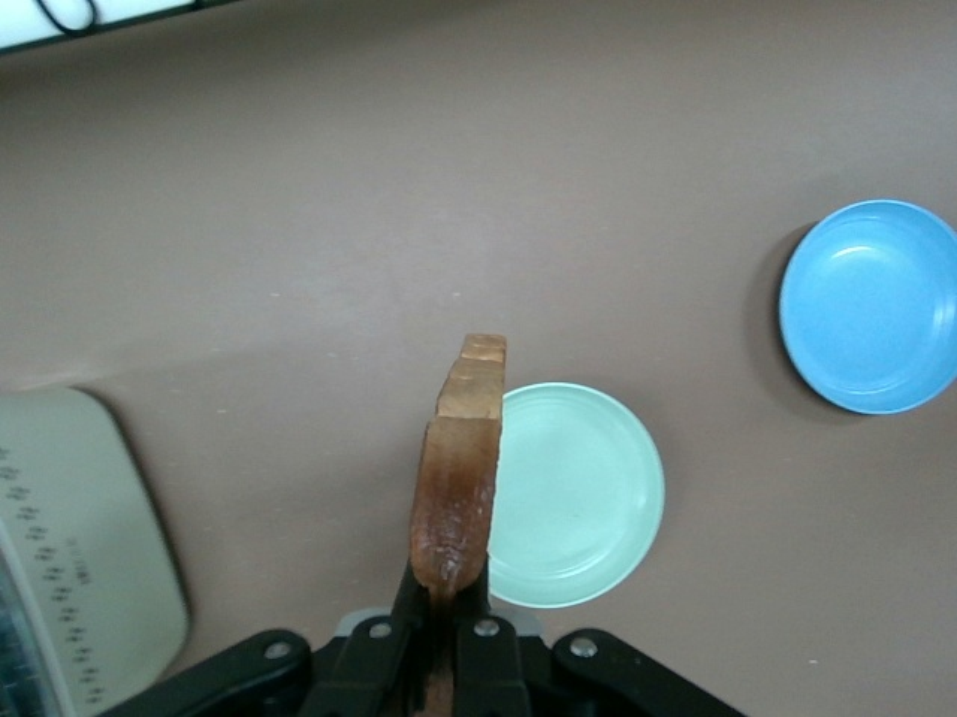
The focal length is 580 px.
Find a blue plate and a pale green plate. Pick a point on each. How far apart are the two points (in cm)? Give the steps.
Blue plate: pixel (872, 306), depth ~ 54.8 cm
Pale green plate: pixel (591, 492), depth ~ 52.5 cm
Offset across the image ~ 32.2 cm
Depth offset = 54.8 - 52.5 = 2.3 cm
Distance = sqrt(offset across the image**2 + depth offset**2) = sqrt(32.2**2 + 2.3**2) = 32.3 cm
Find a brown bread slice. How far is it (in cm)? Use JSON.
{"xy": [462, 465], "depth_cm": 14.4}
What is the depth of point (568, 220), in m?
0.52
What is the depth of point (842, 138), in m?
0.54
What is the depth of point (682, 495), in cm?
54.0
